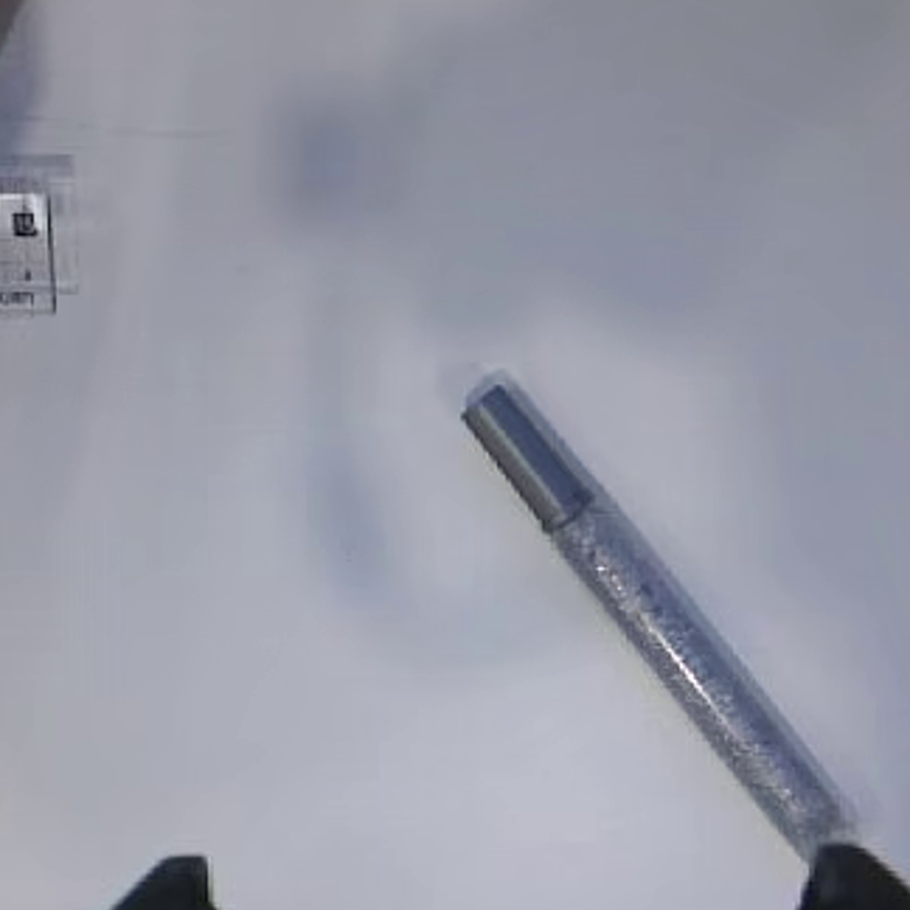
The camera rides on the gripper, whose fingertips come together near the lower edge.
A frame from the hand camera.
The remaining forward travel before the fingers are even with the silver glue pen at (661, 613) is 17.2 cm.
With respect to the fingers, the silver glue pen at (661, 613) is located on the right.
